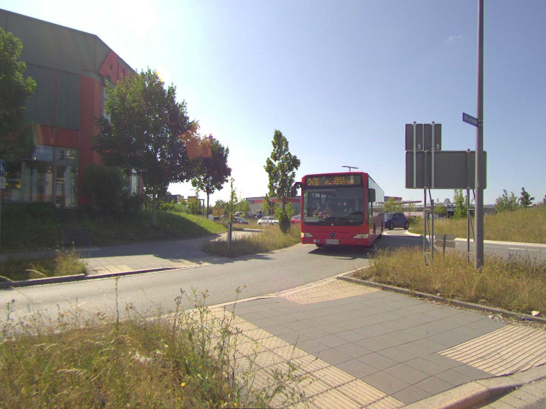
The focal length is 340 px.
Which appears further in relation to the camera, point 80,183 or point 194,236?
point 80,183

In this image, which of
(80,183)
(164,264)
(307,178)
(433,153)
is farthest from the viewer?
(80,183)

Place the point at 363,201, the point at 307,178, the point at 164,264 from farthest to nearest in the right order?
the point at 307,178, the point at 363,201, the point at 164,264

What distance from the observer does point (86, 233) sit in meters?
14.1

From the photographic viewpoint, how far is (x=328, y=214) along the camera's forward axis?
1411cm

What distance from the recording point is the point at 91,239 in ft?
44.9

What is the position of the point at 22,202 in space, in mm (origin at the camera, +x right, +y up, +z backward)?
(-14311, 112, -18425)

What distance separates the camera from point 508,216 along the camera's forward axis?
823 inches

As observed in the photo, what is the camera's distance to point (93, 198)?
61.5 feet

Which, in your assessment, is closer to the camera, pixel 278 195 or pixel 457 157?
pixel 457 157

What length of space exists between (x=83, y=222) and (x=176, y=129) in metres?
6.29

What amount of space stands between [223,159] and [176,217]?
10.5 meters

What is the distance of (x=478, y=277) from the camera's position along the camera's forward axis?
236 inches

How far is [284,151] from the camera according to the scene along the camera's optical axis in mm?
19845

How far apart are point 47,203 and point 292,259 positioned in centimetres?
1506

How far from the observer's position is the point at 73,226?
14.1 m

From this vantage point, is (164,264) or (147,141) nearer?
(164,264)

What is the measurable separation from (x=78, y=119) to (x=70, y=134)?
1032 mm

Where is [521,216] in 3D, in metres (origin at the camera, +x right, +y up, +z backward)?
(14.35, -0.68, -20.30)

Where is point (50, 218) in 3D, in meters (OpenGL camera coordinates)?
(-10.95, -0.67, -15.91)

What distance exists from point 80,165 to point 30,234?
8.70 metres

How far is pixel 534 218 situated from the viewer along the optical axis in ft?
61.9

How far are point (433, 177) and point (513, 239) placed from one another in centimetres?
946
